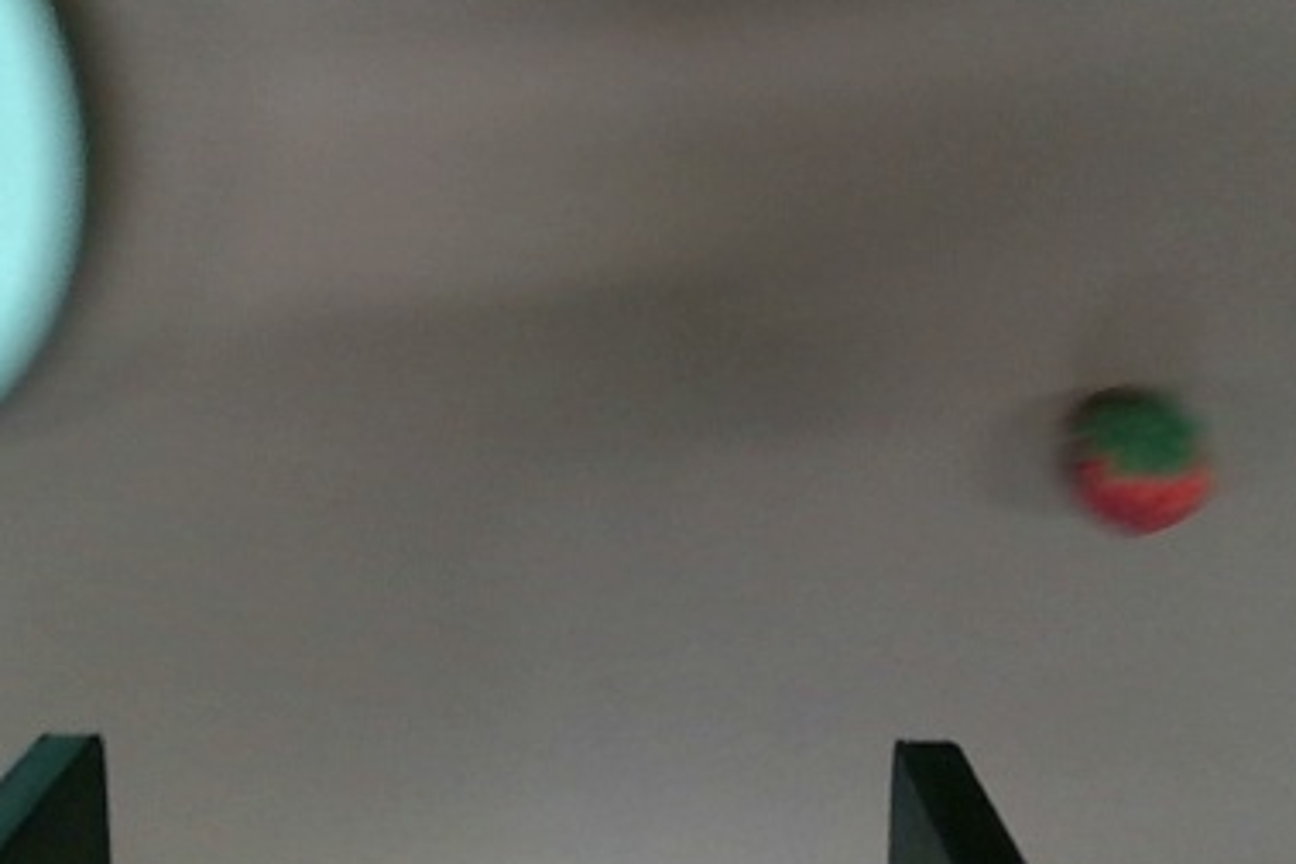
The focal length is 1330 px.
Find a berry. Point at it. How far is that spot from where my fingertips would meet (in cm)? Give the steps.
Where the fingertips would meet: pixel (503, 767), depth ≈ 16.4 cm
Berry: pixel (1136, 461), depth ≈ 31.5 cm
Ahead = object depth - fingertip depth = 31.5 - 16.4 = 15.1 cm
Right of the fingertips ≈ 14.1 cm
Down from the fingertips ≈ -1.6 cm
Total distance = √(ahead² + right² + down²) = √(15.1² + 14.1² + (-1.6)²) = 20.7 cm
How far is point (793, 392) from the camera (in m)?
0.33
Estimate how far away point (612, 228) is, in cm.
31.5
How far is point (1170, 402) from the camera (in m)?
0.32
